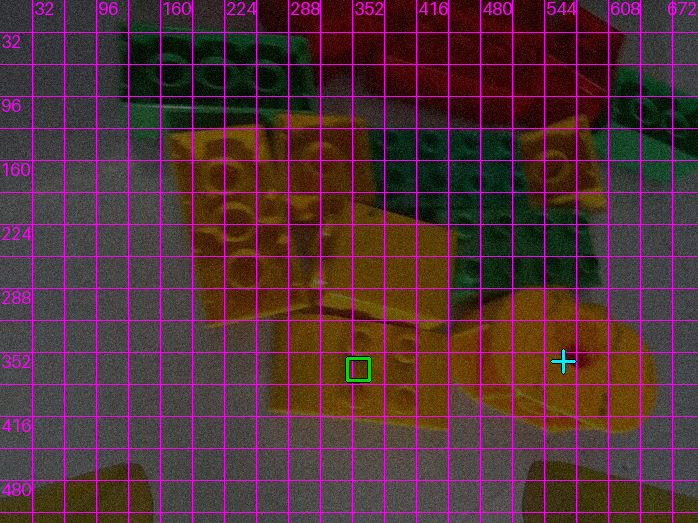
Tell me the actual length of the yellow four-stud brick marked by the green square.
6.0 centimetres

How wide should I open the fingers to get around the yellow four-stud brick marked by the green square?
3.2 centimetres

